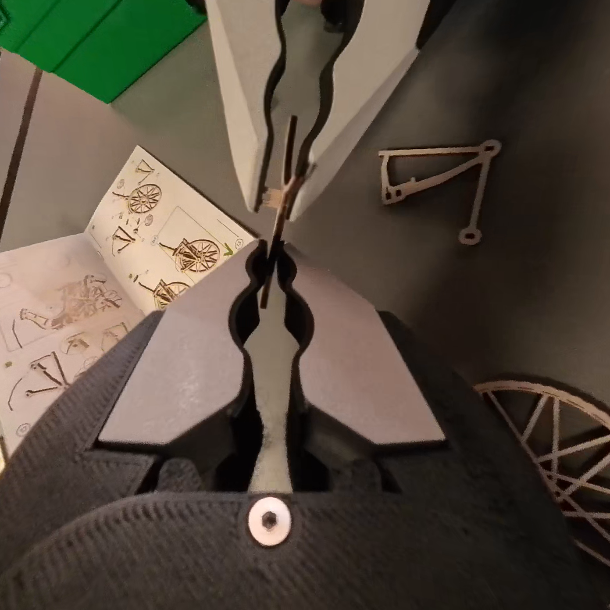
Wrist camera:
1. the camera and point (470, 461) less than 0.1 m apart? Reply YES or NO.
YES
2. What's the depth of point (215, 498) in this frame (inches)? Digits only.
2.1
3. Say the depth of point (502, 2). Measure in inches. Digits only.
6.2
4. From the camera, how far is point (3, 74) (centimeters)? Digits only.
47.6
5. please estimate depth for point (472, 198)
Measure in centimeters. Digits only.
15.0
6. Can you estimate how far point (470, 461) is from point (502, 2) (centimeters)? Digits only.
19.6
